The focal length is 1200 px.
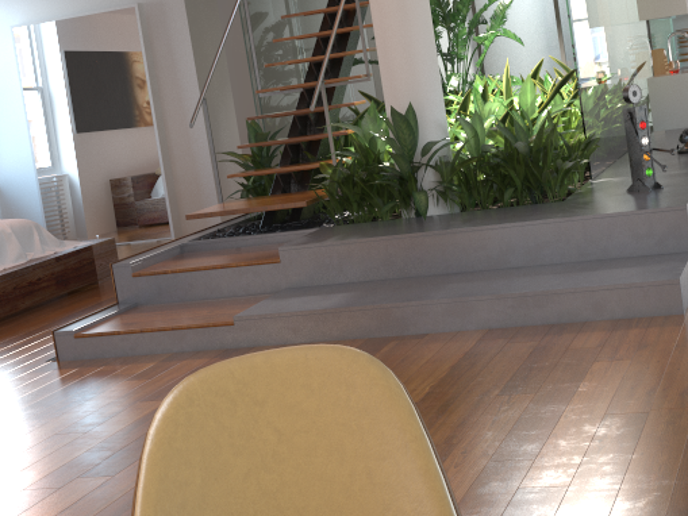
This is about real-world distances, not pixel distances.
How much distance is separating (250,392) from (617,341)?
2.90 metres

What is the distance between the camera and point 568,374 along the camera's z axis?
171 inches

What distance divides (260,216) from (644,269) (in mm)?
3416

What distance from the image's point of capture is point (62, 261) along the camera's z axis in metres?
8.28

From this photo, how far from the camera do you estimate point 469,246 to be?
19.2ft

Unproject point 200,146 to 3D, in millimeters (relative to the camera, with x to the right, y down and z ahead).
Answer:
(-1256, -986, 10647)

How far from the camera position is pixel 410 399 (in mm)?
2051

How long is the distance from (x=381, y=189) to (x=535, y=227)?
109cm

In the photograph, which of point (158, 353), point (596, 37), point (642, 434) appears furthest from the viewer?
point (596, 37)

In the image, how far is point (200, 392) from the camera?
81.8 inches

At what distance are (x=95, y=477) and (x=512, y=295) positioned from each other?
199cm

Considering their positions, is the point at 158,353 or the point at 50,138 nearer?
the point at 158,353

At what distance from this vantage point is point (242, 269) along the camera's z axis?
6.35m

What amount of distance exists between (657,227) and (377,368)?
3728 millimetres

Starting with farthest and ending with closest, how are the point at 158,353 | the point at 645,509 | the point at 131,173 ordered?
the point at 131,173 > the point at 158,353 > the point at 645,509

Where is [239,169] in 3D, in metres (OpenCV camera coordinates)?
(-0.95, -0.82, 11.13)

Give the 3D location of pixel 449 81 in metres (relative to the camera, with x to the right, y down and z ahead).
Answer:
(0.82, -1.37, 9.21)

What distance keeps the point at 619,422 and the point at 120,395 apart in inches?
91.8

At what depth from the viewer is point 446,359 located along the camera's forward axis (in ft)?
16.0

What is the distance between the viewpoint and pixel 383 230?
6257 mm

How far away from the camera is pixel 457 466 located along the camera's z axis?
3591 millimetres

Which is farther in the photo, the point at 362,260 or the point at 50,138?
the point at 50,138

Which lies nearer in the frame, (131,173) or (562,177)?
(562,177)
